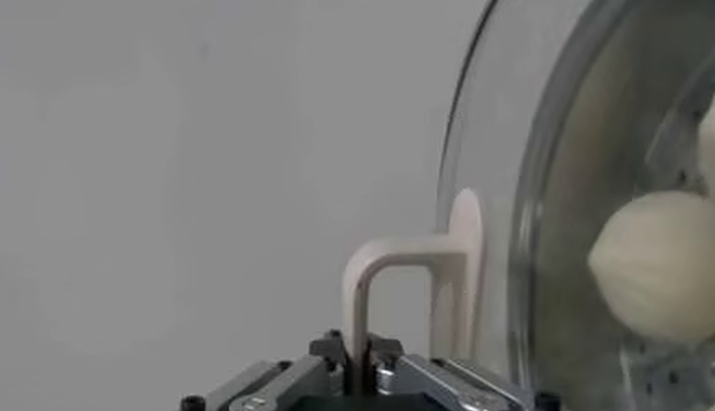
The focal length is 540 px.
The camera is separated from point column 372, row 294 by 536 mm.
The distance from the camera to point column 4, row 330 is 525 mm.
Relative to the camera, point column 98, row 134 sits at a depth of 499 mm.
